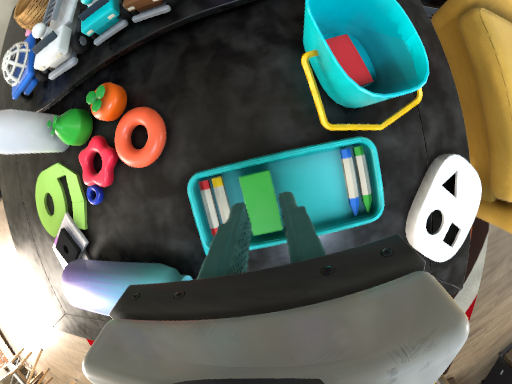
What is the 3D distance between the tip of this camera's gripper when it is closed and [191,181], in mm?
134

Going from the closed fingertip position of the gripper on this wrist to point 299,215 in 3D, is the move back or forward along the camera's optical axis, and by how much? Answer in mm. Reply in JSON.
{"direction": "back", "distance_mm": 54}

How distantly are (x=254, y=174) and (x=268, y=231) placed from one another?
0.250ft

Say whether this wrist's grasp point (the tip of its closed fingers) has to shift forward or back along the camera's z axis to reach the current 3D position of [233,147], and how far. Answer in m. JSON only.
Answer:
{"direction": "forward", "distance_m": 0.114}

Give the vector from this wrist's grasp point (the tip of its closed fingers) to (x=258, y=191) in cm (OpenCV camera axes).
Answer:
(-0.4, -1.6, 9.6)

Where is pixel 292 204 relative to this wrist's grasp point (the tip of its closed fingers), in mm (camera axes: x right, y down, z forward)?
(17, -7, -35)

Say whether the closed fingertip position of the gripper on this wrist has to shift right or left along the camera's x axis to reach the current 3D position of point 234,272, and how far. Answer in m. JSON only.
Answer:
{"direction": "left", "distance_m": 0.018}

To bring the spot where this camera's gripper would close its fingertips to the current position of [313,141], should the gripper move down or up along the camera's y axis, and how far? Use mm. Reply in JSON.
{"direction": "up", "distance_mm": 84}

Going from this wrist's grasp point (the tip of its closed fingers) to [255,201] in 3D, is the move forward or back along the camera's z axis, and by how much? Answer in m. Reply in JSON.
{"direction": "forward", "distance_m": 0.099}

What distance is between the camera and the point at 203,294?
67 mm

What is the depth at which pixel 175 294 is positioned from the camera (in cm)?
6.9

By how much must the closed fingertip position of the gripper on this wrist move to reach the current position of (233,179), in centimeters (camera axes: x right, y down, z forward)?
(-3.8, -3.2, 11.7)

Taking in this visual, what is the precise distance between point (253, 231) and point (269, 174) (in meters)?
0.077

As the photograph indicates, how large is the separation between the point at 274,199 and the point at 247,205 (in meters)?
0.035

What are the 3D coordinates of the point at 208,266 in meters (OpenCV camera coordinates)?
(-0.023, 0.036, 0.102)

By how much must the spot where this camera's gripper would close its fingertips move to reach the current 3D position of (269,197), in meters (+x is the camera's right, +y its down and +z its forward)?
(0.010, -0.009, 0.096)

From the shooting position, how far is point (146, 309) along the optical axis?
0.064 metres

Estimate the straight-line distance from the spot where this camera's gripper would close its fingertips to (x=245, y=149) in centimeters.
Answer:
13.7

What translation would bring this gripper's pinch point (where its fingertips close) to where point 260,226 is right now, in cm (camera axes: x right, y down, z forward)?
(-0.1, 2.9, 10.3)

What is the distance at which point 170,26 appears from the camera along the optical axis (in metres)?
0.234
